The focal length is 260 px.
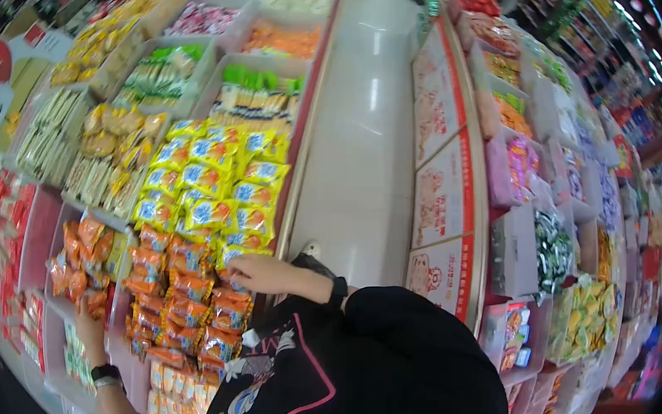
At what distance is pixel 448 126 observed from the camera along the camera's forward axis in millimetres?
1182

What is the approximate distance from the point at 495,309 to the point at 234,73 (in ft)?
3.754

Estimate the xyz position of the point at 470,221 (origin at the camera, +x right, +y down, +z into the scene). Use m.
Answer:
(0.549, 0.059, 0.904)

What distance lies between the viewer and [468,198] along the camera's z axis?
3.094ft

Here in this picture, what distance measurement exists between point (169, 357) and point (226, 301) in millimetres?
179

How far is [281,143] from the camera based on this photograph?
57.0 centimetres

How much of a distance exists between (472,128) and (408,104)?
0.949 metres

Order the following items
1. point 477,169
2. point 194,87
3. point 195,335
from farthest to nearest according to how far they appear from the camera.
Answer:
1. point 477,169
2. point 194,87
3. point 195,335

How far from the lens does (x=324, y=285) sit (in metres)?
0.383

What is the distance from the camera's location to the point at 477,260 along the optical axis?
0.774 m

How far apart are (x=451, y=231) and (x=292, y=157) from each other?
29.73 inches

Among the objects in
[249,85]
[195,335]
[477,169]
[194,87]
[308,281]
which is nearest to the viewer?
[308,281]

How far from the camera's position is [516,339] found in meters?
0.643

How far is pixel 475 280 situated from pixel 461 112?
76.3 centimetres

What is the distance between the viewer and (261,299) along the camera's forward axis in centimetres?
63.7

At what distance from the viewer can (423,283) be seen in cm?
115.1

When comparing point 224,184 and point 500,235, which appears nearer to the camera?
point 224,184

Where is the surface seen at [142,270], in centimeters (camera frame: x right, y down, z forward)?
(-39.1, 13.7, 41.9)

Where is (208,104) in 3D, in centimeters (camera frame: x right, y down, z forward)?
(-37.0, -31.2, 67.2)

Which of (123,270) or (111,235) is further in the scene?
(111,235)

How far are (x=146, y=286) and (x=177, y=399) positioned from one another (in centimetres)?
39.9

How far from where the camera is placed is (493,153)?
80.7 cm

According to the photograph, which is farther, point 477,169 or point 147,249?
point 477,169
